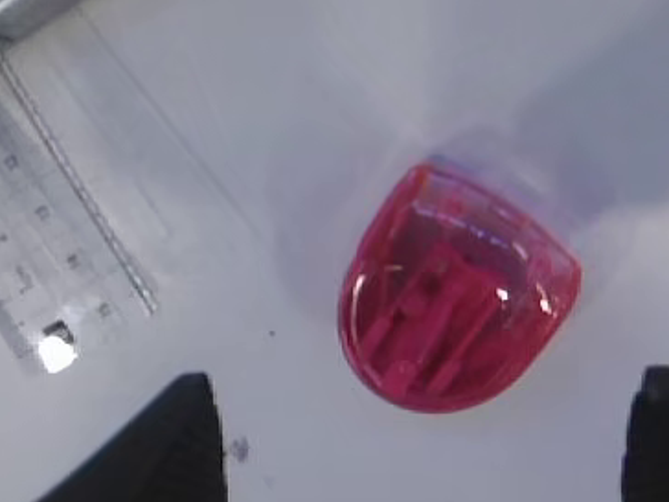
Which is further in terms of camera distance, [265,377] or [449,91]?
[265,377]

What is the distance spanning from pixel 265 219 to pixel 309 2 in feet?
0.138

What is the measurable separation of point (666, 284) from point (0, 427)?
5.60 inches

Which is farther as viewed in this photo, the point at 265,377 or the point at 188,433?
the point at 265,377

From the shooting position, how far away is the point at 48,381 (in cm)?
19.8

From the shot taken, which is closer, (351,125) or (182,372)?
(351,125)

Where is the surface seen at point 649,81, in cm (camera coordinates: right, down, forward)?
(5.4, -2.9, 14.9)

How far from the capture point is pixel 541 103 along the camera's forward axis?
15.4 cm

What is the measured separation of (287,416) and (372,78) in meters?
0.074

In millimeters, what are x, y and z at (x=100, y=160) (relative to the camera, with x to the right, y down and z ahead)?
(-44, -17, 176)

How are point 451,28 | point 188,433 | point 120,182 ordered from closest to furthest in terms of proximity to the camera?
point 188,433 < point 451,28 < point 120,182

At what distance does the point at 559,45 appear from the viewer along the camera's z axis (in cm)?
15.0

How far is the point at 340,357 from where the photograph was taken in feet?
0.598

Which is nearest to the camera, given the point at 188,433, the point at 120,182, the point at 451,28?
the point at 188,433

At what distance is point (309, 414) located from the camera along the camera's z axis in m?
0.189

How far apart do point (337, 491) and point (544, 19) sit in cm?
10.7

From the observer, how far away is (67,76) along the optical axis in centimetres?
17.0

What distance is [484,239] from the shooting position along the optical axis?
0.503 feet

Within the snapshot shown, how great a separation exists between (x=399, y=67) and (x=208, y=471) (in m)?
0.078

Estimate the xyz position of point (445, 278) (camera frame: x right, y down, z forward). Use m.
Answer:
(0.019, 0.005, 0.156)

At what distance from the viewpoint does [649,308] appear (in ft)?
0.540

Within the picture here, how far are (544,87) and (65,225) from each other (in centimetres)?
8.8

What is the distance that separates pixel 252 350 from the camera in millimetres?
186
